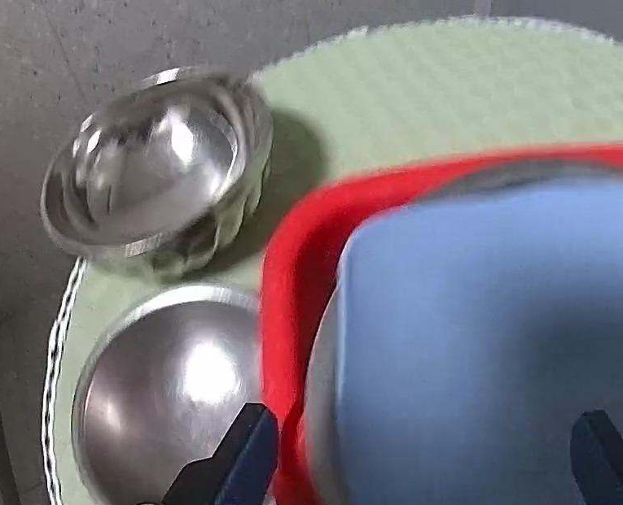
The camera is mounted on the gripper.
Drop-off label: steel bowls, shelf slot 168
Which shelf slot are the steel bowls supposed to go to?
Slot 168
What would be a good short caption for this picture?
Metal bowls beside a red container
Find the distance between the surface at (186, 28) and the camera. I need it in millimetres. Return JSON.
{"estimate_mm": 1013}
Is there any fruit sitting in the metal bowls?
No, there isn't
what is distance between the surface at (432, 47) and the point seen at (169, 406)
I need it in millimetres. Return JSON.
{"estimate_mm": 400}
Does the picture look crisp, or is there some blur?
Somewhat blurry
